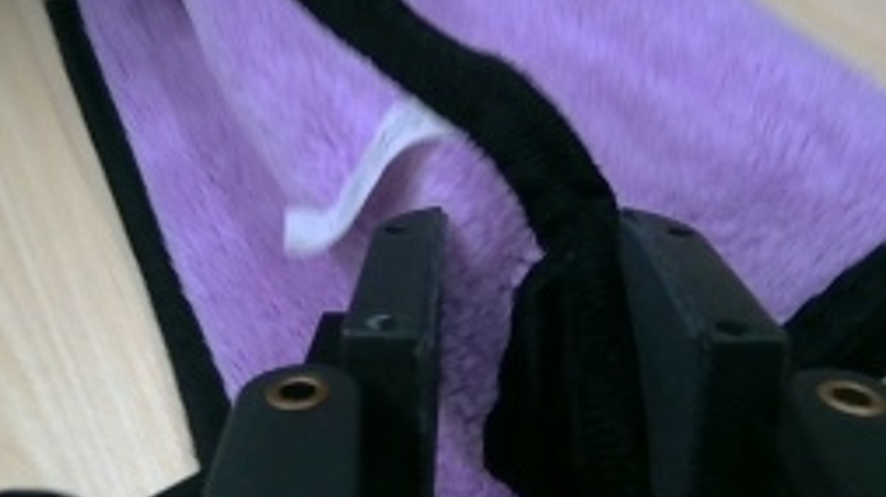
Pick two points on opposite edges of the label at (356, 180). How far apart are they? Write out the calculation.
Physical size ≈ 4.0 cm
Opposite edges: (284, 249), (430, 112)
Size in the image = sqrt((430 - 284)^2 + (249 - 112)^2) = 200 px
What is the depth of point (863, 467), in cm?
5.9
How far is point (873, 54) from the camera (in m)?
0.182
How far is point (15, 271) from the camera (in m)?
0.180
